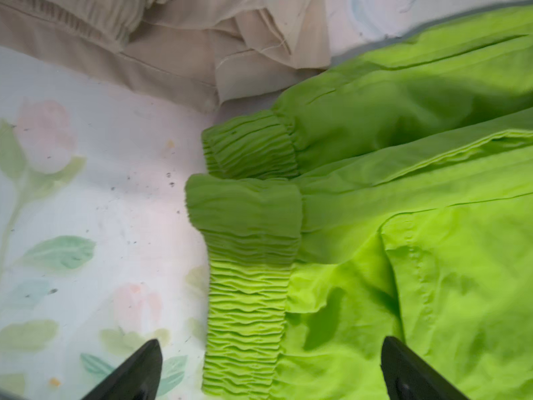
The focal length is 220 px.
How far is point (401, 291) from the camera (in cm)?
16.4
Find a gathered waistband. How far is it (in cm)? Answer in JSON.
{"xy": [246, 304], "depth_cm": 12.8}
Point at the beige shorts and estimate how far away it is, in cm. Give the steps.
Location: (166, 62)
Endpoints: (33, 56), (330, 56)
Apparent span = 330 − 33 = 297 px
Real span ≈ 19.6 cm
Depth = focal length × real span / apparent span = 220 × 19.6 / 297 = 14.5 cm
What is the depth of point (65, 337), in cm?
18.2
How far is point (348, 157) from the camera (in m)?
0.150
